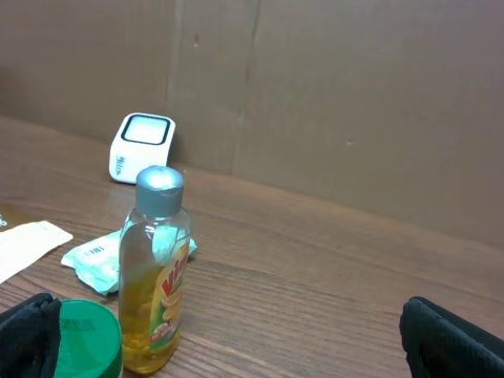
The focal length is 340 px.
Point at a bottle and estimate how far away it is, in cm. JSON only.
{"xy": [155, 230], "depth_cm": 22.4}
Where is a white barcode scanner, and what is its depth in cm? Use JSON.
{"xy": [142, 142], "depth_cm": 54.9}
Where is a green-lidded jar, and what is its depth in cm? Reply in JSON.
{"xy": [90, 355], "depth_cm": 18.7}
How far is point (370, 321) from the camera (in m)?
0.363
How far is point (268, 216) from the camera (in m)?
0.533
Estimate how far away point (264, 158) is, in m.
0.633
